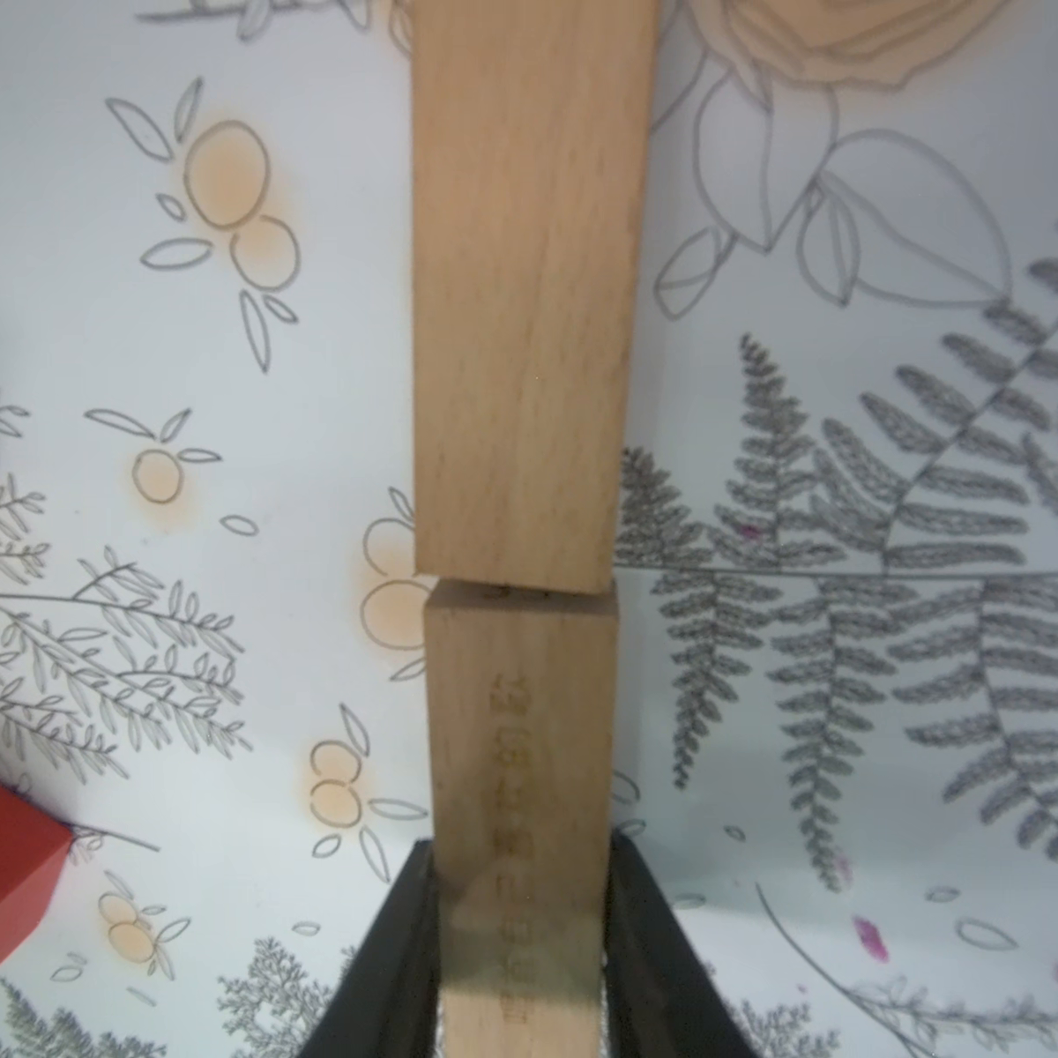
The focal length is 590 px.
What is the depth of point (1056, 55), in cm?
6.3
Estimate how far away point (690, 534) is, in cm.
8.3
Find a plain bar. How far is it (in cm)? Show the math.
Location: (521, 733)
Edge pixels: (435, 819), (610, 819)
Size in pixels = 610 - 435 = 175 px
Physical size ~ 2.4 cm
Depth = focal length * physical size / size in pixels = 590 * 2.4 / 175 = 8.1 cm
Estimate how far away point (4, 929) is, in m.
0.11
